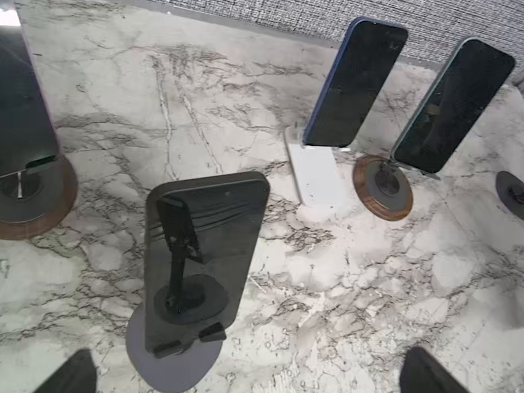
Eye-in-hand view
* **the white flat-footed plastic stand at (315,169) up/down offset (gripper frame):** 0.123 meters down.
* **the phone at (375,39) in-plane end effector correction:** 0.134 meters right, 0.033 meters up.
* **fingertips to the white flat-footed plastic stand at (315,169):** 0.380 meters.
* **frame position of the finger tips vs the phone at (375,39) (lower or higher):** Lower.
